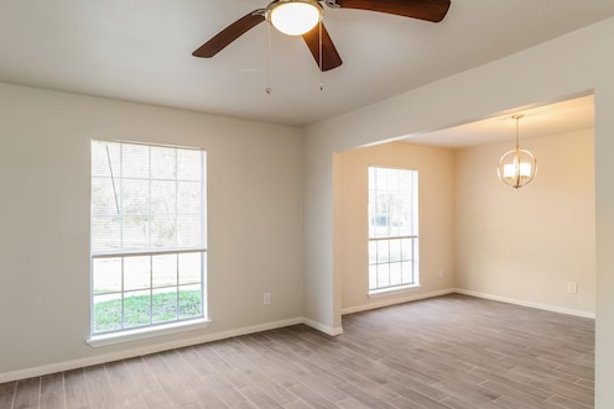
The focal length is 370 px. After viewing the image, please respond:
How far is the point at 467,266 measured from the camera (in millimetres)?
6603

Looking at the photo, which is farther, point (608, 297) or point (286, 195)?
point (286, 195)

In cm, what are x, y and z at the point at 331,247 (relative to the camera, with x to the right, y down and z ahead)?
(28, 53, 443)

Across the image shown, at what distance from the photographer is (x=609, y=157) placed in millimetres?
2309

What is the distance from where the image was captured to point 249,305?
4404 mm

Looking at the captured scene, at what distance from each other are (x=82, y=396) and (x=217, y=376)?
3.50 ft

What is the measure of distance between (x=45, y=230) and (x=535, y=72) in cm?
417

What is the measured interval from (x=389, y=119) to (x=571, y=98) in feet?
4.96

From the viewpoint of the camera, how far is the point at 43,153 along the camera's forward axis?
323 cm

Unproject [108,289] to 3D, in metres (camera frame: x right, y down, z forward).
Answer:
(-2.01, 0.86, 3.58)

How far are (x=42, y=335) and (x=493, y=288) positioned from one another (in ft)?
20.5

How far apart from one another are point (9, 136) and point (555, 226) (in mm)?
6741

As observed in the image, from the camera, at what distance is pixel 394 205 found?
6108mm

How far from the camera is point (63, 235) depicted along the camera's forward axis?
3.30 meters

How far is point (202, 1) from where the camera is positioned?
6.41ft

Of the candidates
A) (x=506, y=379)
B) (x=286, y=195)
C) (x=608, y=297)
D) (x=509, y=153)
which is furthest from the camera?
(x=509, y=153)

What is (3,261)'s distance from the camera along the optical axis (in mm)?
3036

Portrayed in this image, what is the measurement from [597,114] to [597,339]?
140cm

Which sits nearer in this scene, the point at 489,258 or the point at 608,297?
the point at 608,297

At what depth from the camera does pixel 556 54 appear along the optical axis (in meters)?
2.50

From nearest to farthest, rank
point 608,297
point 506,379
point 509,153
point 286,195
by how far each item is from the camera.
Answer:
point 608,297
point 506,379
point 286,195
point 509,153

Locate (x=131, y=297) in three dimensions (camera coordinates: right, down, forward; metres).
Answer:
(-1.82, 0.96, 3.70)

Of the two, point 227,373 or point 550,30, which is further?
point 227,373
